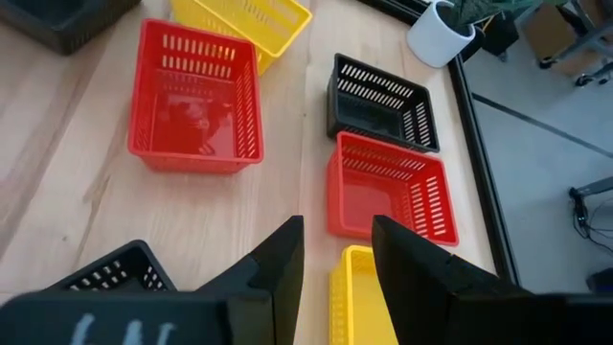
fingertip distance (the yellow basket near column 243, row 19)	42 cm
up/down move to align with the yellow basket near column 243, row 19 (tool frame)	up: 11 cm
